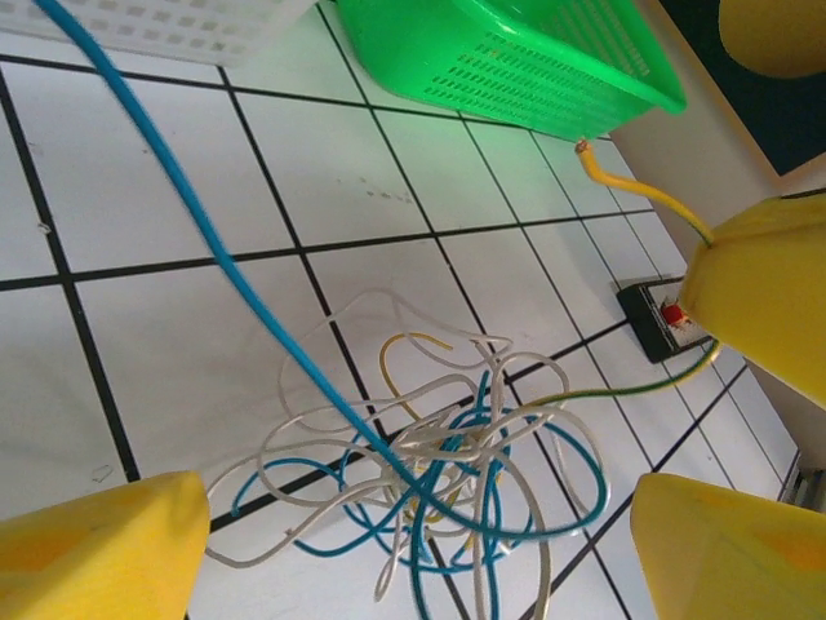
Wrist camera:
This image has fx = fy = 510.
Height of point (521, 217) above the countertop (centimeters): 0
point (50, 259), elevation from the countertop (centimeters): 0
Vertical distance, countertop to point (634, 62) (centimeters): 8
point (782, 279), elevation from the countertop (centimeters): 17
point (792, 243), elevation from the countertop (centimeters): 18
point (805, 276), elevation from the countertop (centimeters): 17
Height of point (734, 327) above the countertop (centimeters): 16
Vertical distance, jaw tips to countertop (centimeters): 11
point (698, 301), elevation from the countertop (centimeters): 16
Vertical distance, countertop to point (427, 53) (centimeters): 5
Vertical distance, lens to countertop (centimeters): 19
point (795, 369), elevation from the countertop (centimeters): 17
